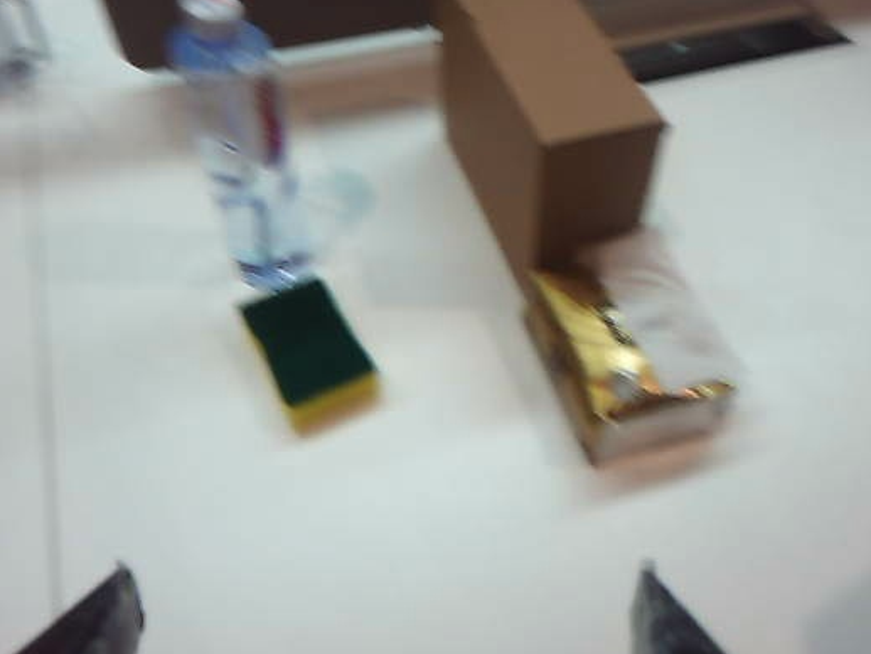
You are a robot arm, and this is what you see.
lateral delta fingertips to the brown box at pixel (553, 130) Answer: right by 68 mm
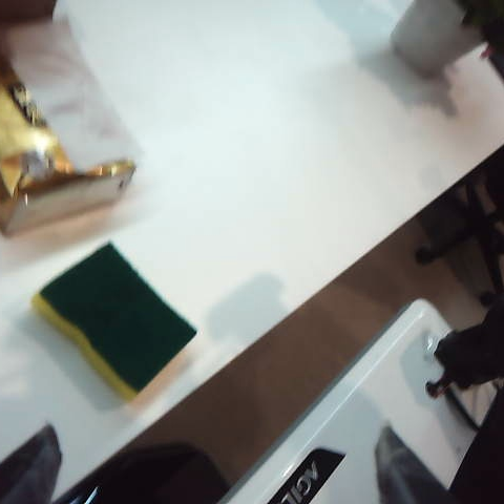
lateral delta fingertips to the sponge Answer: left by 112 mm
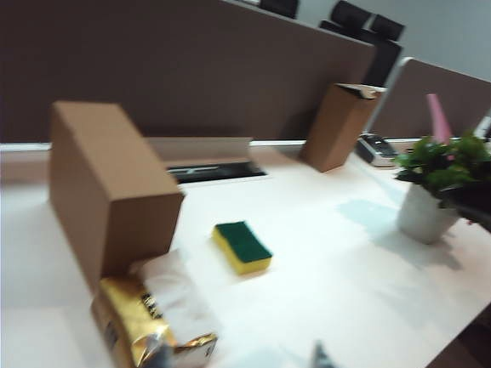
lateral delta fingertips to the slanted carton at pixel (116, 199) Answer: left by 174 mm
